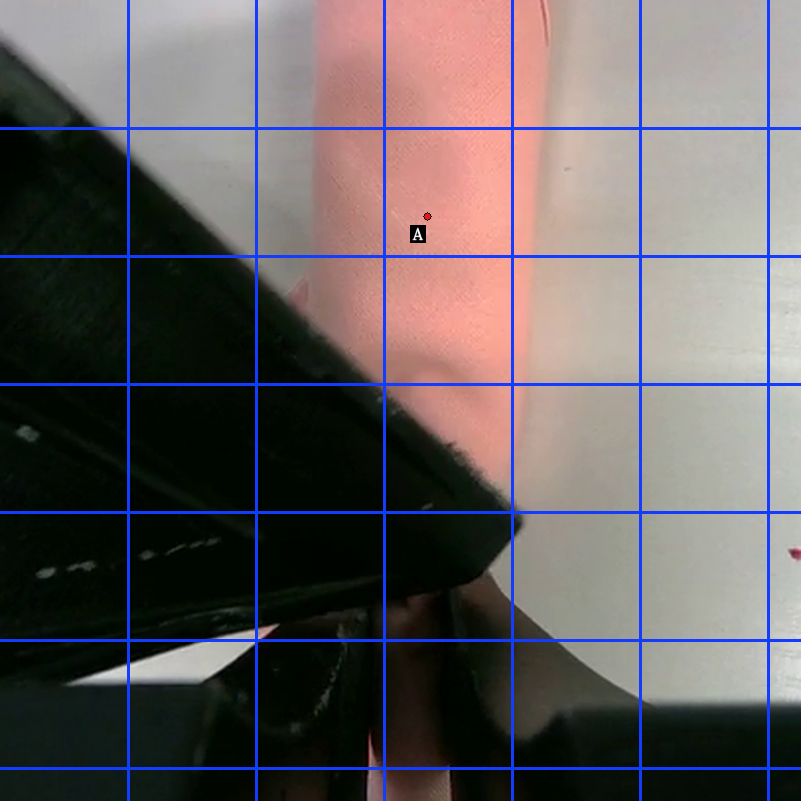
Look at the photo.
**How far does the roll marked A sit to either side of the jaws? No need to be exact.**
right: 3 mm

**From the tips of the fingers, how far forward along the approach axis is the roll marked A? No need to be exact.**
roughly 29 mm

